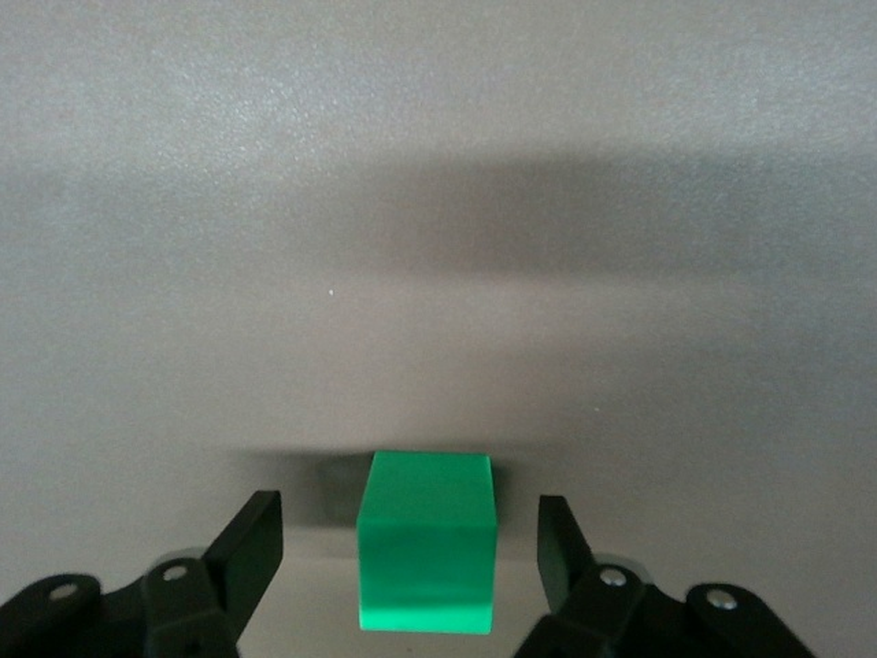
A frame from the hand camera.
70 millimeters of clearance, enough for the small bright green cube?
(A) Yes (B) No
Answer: A
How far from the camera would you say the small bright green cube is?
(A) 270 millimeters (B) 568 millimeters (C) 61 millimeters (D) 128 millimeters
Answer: D
